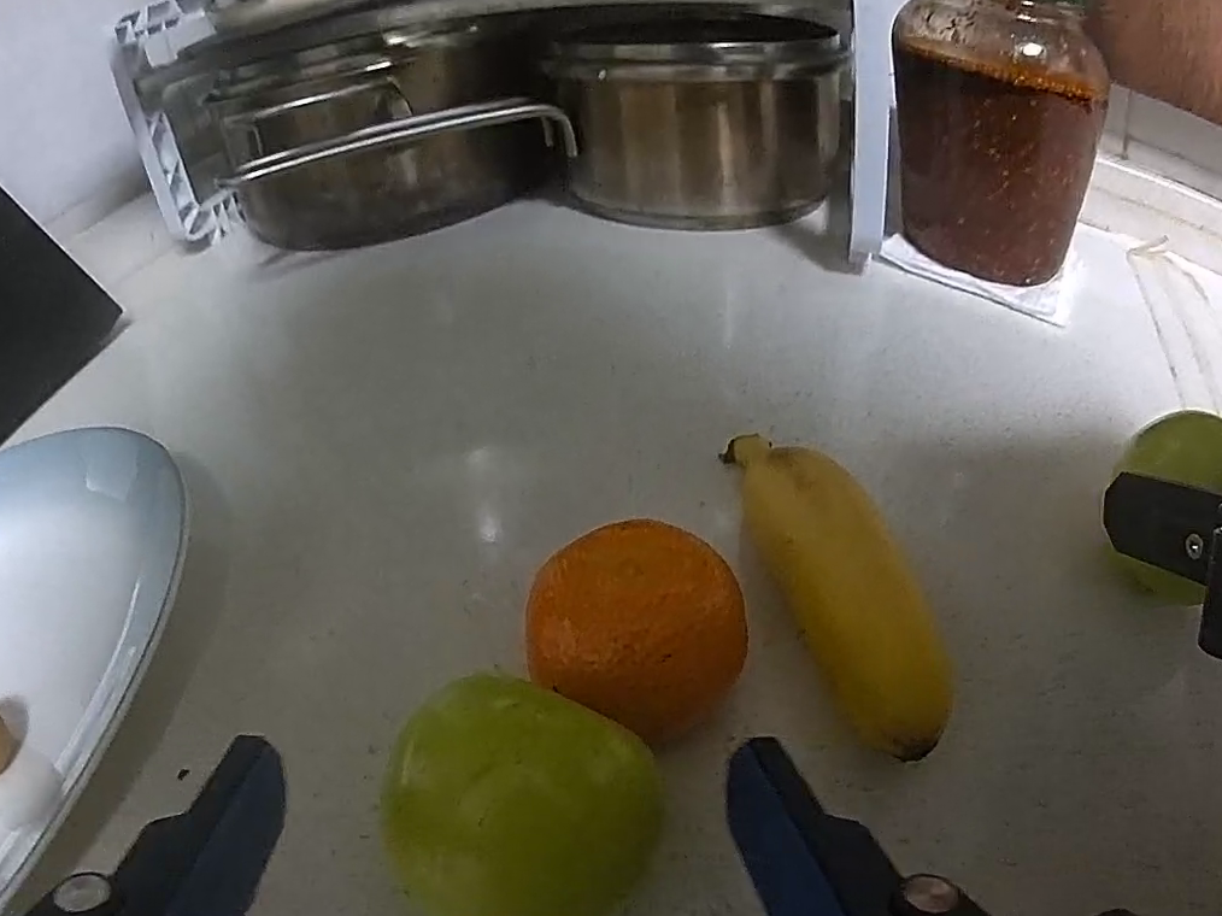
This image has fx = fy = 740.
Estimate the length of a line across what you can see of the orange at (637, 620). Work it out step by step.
Actual span ≈ 4.6 cm
Endpoints: (540, 569), (740, 675)
Span in the image = √((740 - 540)² + (675 - 569)²) = 226 px
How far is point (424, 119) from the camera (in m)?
0.300
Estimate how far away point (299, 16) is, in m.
0.278
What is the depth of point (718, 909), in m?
0.124
